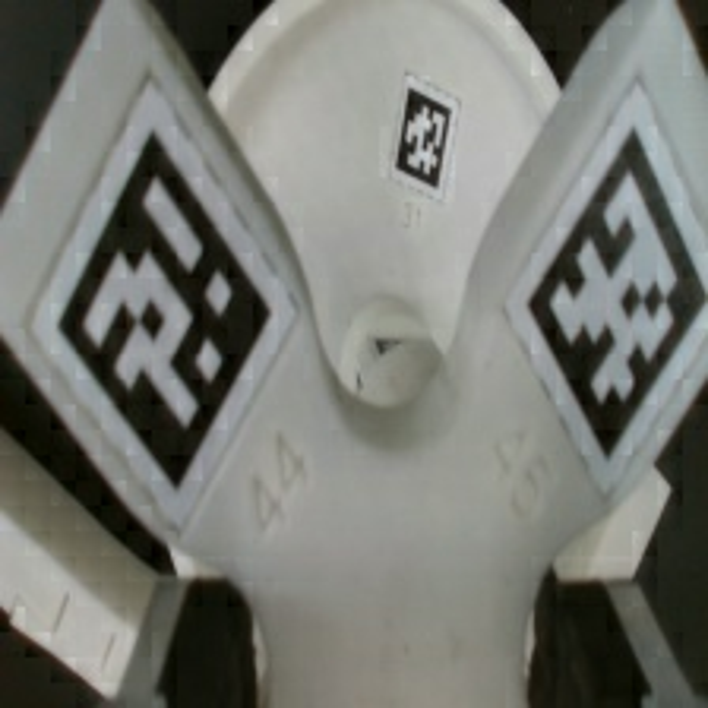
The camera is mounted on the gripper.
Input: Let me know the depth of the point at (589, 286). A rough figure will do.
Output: 59 mm.
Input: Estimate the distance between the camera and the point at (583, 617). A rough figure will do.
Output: 68 mm.
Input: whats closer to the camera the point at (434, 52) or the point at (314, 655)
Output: The point at (314, 655).
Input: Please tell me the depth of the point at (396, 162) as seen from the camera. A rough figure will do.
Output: 219 mm.
